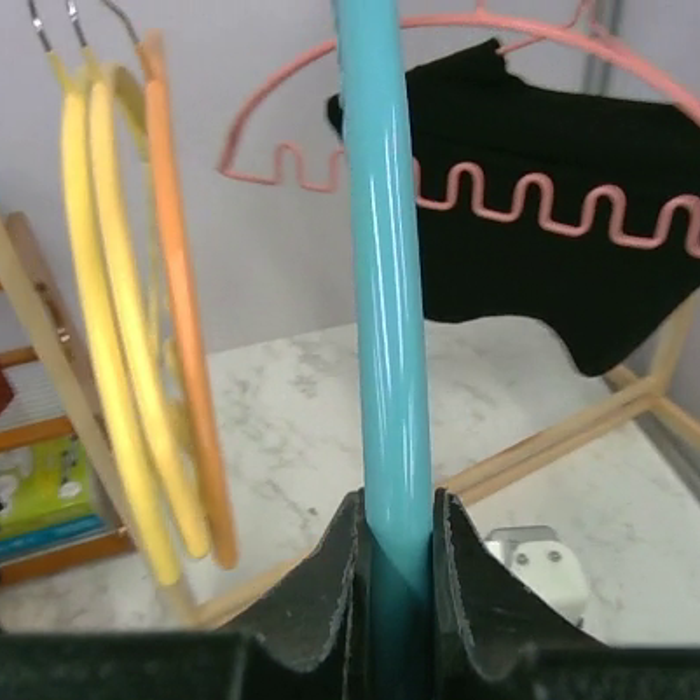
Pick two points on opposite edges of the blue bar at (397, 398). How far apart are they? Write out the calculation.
Real span: about 1.1 cm
Opposite edges: (362, 401), (427, 397)
Span in pixels = sqrt((427 - 362)^2 + (401 - 397)^2) = 65 px
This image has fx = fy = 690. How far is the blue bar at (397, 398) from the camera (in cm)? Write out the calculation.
Distance = focal length * real span / span in pixels = 690 * 1.1 / 65 = 11.7 cm
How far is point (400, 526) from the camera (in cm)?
11.4
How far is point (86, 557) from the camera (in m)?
0.71
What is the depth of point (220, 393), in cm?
90.3
